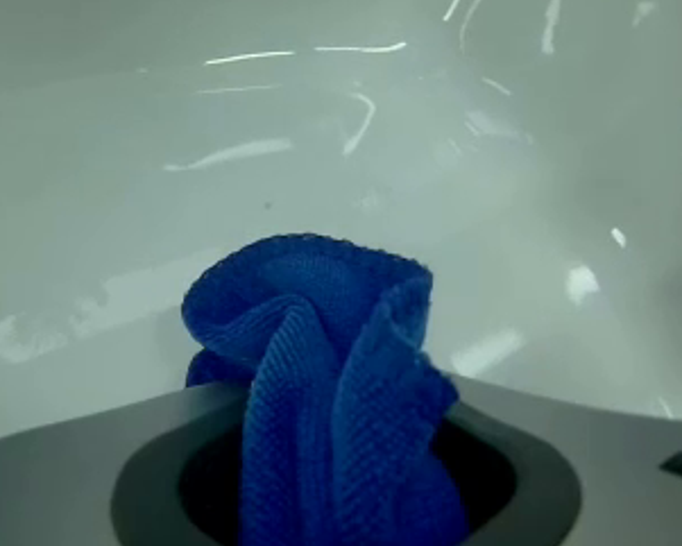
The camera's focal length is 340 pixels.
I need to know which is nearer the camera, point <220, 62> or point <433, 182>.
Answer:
point <220, 62>
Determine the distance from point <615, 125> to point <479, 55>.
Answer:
approximately 10.9 cm
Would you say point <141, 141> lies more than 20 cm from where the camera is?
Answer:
no
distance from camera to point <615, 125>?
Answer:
approximately 18.4 cm
